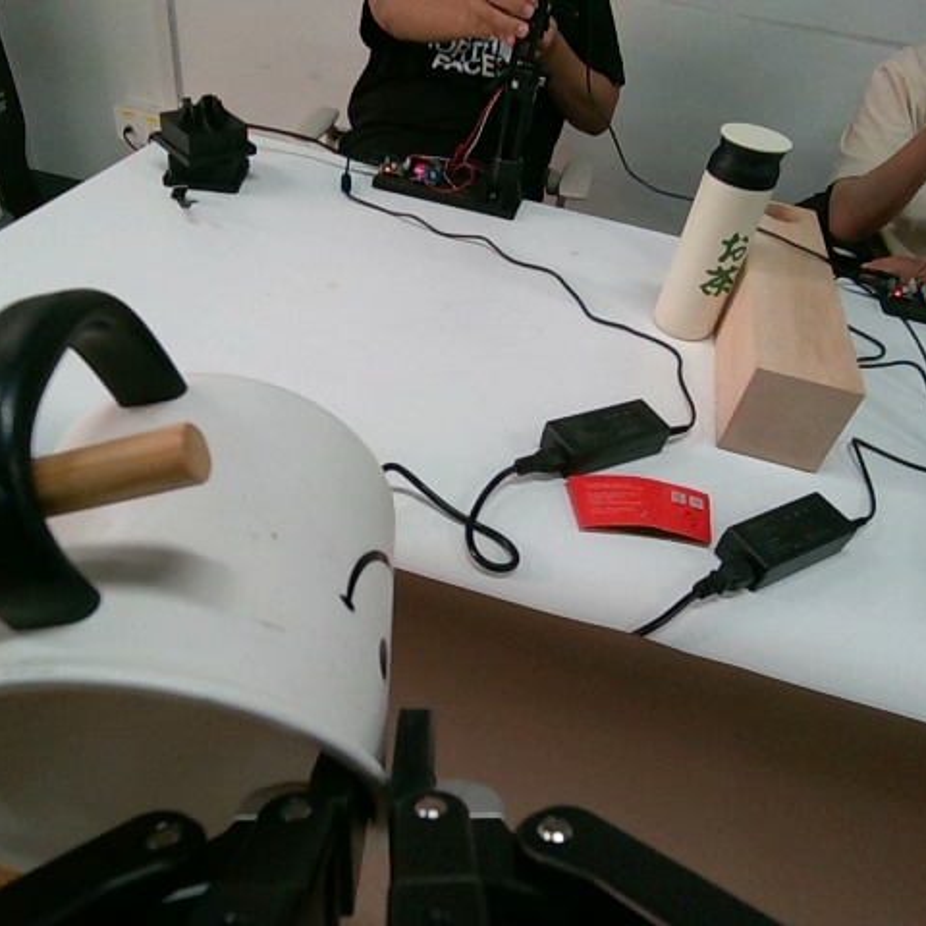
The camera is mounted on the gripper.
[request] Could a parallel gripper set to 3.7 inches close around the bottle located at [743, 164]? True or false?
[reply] True.
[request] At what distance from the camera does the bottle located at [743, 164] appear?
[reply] Somewhere near 27.6 inches.
